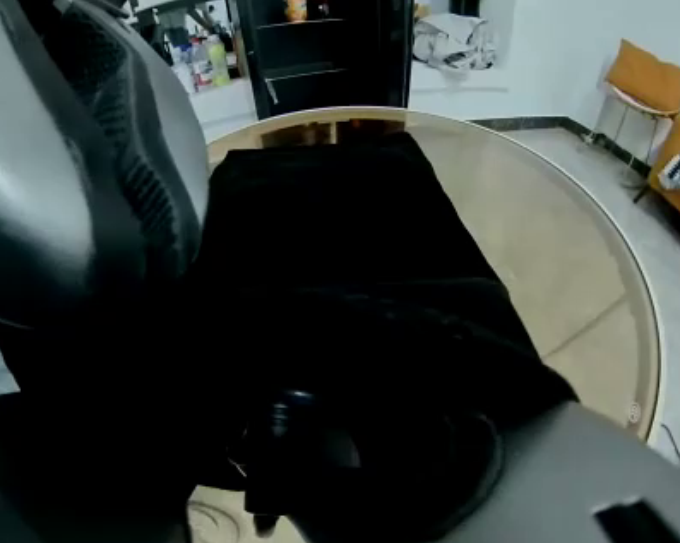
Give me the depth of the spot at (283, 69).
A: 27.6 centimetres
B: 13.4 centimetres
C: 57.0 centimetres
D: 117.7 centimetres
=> C: 57.0 centimetres
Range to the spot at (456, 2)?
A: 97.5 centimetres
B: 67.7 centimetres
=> A: 97.5 centimetres
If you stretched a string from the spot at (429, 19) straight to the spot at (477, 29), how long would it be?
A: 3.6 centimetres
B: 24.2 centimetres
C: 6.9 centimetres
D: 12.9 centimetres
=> B: 24.2 centimetres
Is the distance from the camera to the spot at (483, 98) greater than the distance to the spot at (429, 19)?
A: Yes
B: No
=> A: Yes
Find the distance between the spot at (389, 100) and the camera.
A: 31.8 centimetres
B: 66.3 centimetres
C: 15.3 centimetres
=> B: 66.3 centimetres
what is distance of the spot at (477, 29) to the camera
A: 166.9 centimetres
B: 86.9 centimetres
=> B: 86.9 centimetres
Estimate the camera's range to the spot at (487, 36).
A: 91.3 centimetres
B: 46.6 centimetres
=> A: 91.3 centimetres
